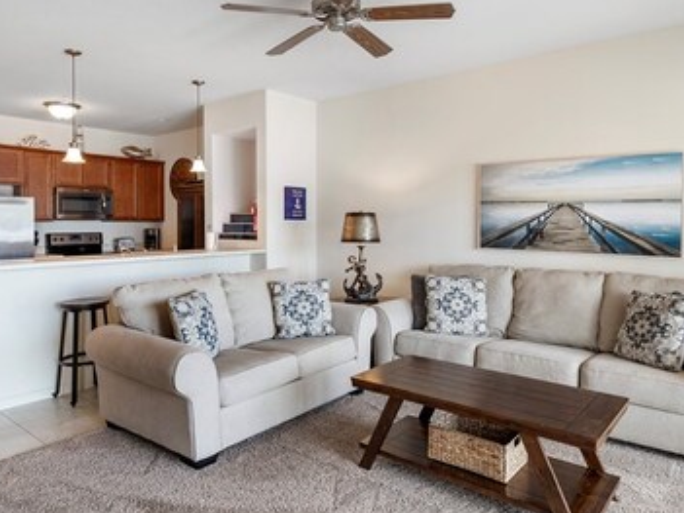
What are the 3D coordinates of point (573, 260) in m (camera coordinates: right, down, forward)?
(1.76, 0.01, 3.95)

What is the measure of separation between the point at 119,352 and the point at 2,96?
3.73m

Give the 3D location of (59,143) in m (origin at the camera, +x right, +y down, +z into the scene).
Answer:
(-3.64, -1.47, 6.33)

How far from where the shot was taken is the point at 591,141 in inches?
149

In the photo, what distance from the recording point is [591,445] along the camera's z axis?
1999mm

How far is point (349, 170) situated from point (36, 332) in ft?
10.3

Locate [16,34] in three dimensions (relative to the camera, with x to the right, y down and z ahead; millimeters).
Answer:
(-2238, -1533, 3327)

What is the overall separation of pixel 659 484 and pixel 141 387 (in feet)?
8.86

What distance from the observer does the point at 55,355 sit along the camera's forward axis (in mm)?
3729

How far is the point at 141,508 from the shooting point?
2.33 m

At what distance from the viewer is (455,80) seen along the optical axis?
14.5 feet

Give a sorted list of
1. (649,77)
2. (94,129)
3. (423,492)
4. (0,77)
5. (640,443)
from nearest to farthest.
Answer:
(423,492) → (640,443) → (649,77) → (0,77) → (94,129)

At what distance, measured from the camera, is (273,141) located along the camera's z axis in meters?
4.99

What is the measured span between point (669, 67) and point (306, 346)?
3094mm

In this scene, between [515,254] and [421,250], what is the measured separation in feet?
2.85

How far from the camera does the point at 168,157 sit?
23.6 feet

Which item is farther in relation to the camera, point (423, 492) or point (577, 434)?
point (423, 492)

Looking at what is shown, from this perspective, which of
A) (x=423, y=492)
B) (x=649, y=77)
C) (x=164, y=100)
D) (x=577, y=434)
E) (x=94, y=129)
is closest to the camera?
(x=577, y=434)

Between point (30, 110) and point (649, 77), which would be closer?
point (649, 77)

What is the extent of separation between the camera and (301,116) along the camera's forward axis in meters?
5.30

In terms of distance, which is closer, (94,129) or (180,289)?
(180,289)

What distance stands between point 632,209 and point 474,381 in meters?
1.98

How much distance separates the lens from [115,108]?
5505 millimetres
